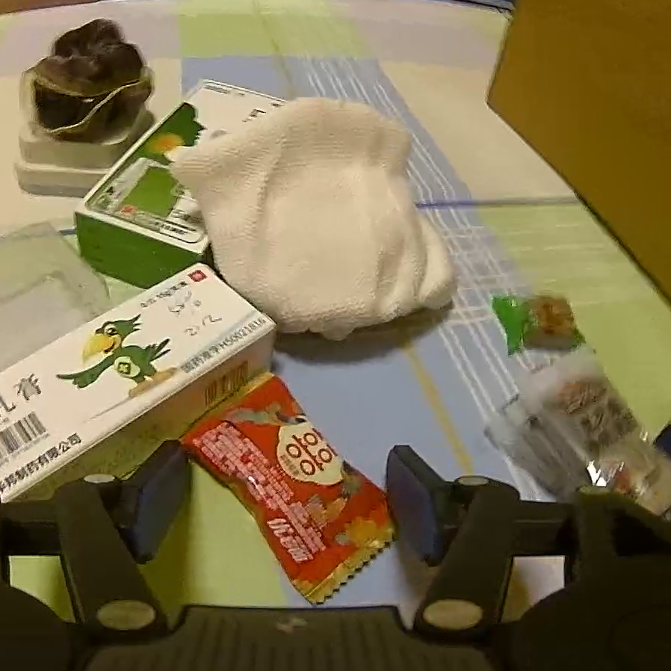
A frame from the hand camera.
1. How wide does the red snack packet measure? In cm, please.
3.1cm.
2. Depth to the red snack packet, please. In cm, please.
15.4cm.
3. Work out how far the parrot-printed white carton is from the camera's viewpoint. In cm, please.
15.0cm.
